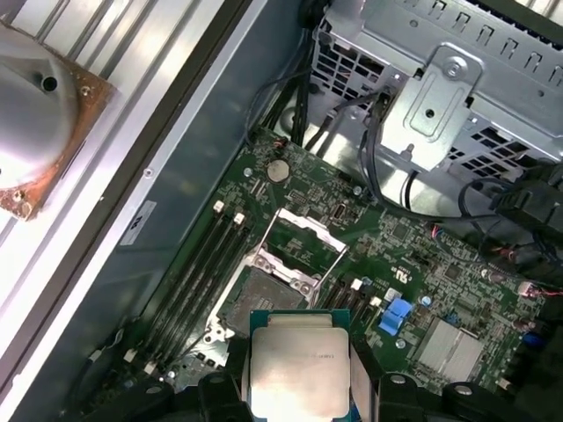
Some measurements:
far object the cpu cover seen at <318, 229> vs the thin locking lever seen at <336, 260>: the thin locking lever
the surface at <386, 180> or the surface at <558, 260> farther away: the surface at <386, 180>
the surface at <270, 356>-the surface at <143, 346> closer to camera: the surface at <270, 356>
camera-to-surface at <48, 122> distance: 30.4 centimeters
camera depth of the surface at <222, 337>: 30.4 centimeters
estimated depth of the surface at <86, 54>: 35.0 centimeters
